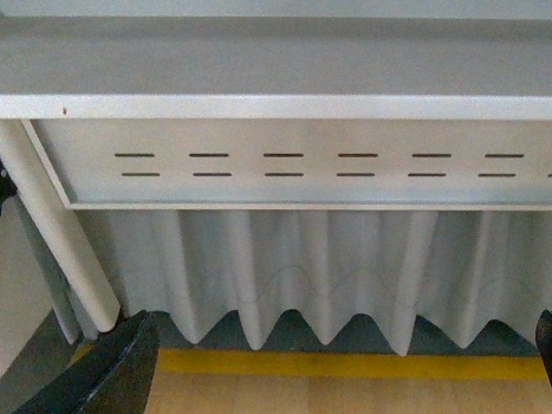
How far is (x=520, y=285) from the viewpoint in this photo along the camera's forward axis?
71.6cm

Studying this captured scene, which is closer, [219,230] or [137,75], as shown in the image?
[137,75]

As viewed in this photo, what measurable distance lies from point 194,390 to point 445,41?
24.01 inches

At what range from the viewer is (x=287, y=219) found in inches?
27.28

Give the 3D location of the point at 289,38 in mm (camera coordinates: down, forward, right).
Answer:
(-176, 496, 14)

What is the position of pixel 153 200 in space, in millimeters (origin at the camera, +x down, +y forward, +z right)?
(-8, 617, -158)

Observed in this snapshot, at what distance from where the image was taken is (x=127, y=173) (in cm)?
58.4

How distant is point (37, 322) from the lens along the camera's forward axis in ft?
2.22

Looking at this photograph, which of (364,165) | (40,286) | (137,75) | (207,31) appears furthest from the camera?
(40,286)

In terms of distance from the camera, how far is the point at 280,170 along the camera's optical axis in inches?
23.21

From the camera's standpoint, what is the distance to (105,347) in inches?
3.30

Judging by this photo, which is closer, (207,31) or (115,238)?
(207,31)

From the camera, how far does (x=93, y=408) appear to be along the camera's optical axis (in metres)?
0.07

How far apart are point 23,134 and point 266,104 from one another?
30.8cm

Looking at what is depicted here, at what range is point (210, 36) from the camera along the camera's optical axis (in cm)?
50.2

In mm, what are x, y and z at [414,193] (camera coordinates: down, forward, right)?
(-18, 613, 182)

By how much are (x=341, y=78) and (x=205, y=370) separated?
55.0cm

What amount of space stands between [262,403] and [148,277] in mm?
269

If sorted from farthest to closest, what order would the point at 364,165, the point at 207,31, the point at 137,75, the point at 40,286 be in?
the point at 40,286 > the point at 364,165 > the point at 207,31 > the point at 137,75

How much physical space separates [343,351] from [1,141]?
1.910ft

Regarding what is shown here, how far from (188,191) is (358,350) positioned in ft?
1.33

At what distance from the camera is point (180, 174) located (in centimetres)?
59.2

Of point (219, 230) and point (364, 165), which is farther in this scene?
point (219, 230)
